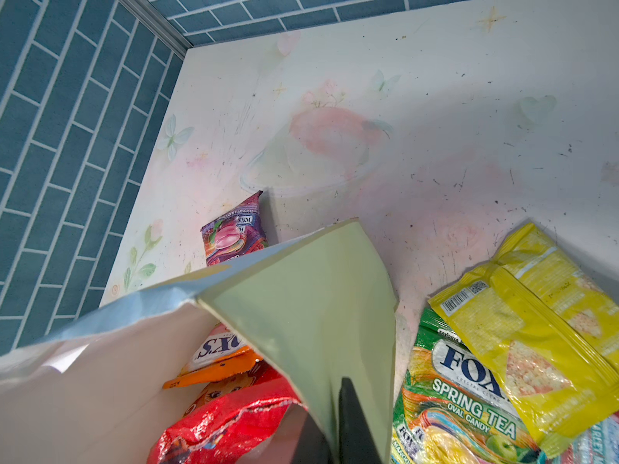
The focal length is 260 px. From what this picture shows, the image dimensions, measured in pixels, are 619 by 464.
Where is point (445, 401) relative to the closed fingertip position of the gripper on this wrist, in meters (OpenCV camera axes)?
(0.126, 0.101, 0.146)

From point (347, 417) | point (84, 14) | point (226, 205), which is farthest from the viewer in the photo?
point (84, 14)

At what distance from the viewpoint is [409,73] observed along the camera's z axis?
372 mm

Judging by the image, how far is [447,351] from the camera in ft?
0.84

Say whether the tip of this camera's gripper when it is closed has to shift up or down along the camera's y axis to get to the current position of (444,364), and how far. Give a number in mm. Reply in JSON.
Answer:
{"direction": "down", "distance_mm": 73}

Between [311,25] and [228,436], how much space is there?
0.61 meters

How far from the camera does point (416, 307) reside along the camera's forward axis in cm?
29.6

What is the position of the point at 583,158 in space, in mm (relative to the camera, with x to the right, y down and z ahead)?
(286, -73, 252)

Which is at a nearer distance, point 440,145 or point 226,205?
point 440,145

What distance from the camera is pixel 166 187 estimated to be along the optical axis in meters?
0.60

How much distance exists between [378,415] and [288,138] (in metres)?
0.41

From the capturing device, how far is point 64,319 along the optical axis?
0.62m

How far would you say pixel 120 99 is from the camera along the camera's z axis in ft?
2.09

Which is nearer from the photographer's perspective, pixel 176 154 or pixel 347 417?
pixel 347 417

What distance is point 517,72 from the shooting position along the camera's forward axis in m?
0.30

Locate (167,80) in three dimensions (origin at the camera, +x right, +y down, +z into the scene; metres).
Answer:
(-0.356, -0.358, 0.712)

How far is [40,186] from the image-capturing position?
55.6 cm

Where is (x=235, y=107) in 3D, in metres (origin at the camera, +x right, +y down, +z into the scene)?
(-0.145, -0.232, 0.546)

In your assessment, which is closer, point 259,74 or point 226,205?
point 226,205

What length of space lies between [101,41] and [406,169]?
677 mm

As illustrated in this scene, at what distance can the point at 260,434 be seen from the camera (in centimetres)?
17.9

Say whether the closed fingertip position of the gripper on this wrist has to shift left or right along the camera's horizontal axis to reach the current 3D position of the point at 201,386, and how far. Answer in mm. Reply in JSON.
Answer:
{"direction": "left", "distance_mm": 109}

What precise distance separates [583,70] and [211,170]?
1.843 feet

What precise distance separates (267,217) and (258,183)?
0.07m

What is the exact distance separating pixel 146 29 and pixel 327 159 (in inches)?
22.74

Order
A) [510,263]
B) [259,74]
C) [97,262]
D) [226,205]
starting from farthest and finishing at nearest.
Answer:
1. [97,262]
2. [259,74]
3. [226,205]
4. [510,263]

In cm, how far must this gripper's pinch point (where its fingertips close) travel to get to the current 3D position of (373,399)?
4.1
